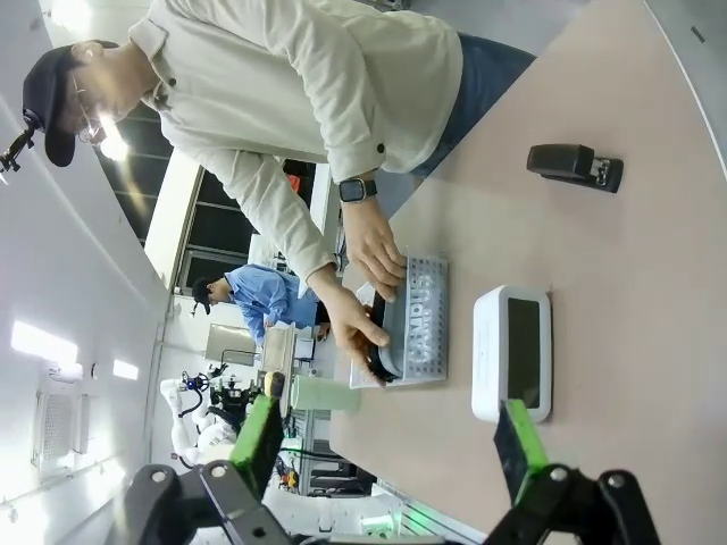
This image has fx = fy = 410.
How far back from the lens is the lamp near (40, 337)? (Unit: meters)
The depth is 2.118 m.
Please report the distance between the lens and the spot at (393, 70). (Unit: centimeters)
It's 65.6 cm away.
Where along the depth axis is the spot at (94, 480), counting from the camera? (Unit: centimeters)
The camera is 286.6 cm from the spot at (94, 480).
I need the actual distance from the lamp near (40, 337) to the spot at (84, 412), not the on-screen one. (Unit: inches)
Close to 38.3 in.
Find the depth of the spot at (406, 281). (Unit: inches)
Maybe 24.9 in.
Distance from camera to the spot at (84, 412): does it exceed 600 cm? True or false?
False.
